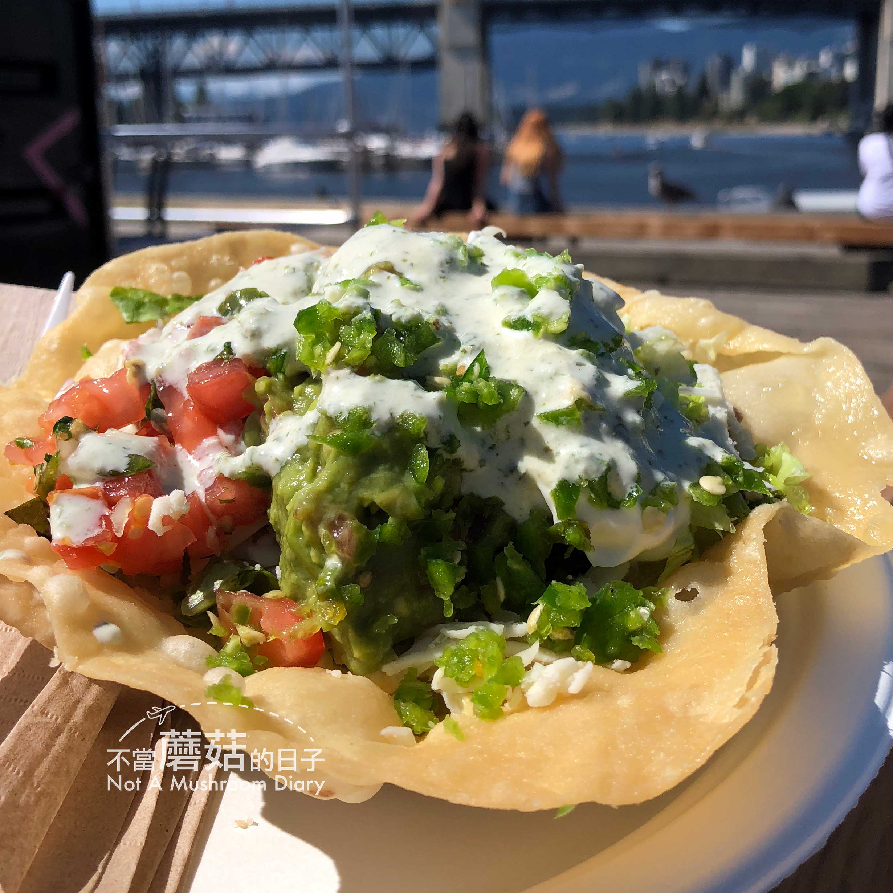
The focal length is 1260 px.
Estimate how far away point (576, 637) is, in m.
0.241
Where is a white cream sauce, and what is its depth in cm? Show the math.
Pixel: (467, 335)
Edge pixels: (143, 335), (735, 451)
Size in pixels = √((735 − 143)² + (451 − 335)²) = 603 px
True size ≈ 12.8 cm
Depth = focal length × true size / size in pixels = 1260 × 12.8 / 603 = 26.7 cm
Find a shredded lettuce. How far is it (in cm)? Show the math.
Pixel: (148, 304)
Edge pixels: (111, 300), (195, 301)
Size in pixels = √((195 − 111)² + (301 − 300)²) = 84 px
True size ≈ 2.2 cm
Depth = focal length × true size / size in pixels = 1260 × 2.2 / 84 = 33.0 cm
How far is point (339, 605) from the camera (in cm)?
23.7
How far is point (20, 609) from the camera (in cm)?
23.7
